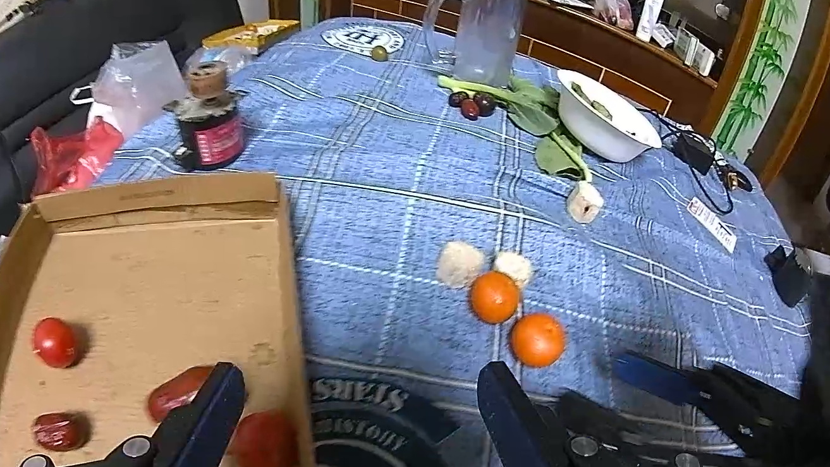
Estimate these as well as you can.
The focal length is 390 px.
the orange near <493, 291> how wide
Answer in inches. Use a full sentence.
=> The span of the orange near <493, 291> from edge to edge is 1.2 in.
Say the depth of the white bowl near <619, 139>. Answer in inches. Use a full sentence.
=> From the viewpoint of this photo, the white bowl near <619, 139> is 13.1 in away.
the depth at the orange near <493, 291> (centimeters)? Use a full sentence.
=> The range from the camera to the orange near <493, 291> is 22.5 cm.
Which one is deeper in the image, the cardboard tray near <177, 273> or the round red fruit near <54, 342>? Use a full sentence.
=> Out of the round red fruit near <54, 342> and the cardboard tray near <177, 273>, the one further from the camera is the cardboard tray.
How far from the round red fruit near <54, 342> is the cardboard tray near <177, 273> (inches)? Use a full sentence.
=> The distance from the cardboard tray near <177, 273> to the round red fruit near <54, 342> is 3.7 in.
